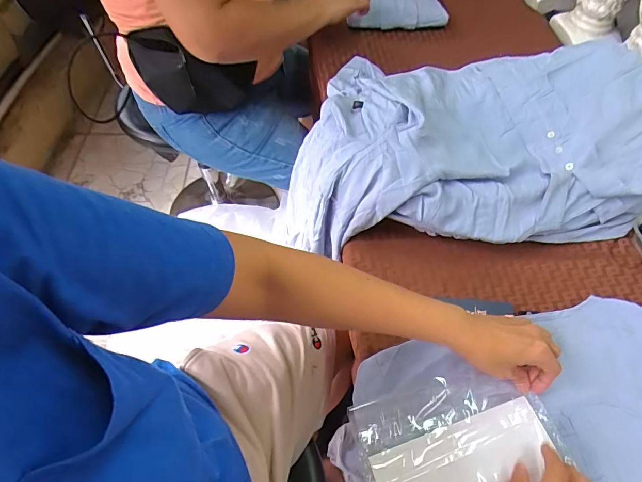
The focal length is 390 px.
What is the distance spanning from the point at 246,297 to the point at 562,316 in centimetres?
40.4

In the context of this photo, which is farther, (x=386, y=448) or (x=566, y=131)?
(x=566, y=131)

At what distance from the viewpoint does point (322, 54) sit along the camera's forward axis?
2.674 ft

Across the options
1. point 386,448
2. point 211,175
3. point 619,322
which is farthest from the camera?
point 211,175

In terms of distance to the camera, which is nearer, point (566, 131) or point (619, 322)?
point (619, 322)

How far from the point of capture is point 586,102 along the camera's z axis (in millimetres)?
565

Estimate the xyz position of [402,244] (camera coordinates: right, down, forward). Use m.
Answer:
(0.124, 0.008, 0.563)

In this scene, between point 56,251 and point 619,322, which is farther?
point 619,322

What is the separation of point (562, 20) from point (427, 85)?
1.894 feet

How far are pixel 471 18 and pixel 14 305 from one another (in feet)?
3.846

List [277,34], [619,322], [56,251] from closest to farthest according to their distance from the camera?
[56,251]
[619,322]
[277,34]

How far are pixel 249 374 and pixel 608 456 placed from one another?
450 mm

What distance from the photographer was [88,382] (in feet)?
0.870

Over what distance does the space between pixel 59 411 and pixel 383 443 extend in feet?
0.990

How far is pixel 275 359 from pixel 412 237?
269mm

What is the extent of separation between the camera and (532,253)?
54.3 cm

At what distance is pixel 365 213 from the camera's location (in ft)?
1.742

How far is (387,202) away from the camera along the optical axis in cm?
51.3

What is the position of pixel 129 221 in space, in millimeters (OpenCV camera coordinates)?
(-128, -12, 284)

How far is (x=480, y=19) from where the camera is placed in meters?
1.051

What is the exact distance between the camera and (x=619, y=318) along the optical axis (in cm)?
46.4

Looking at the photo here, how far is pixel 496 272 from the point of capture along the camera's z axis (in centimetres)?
52.9

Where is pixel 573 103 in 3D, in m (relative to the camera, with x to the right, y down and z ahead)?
(0.385, -0.207, 0.570)
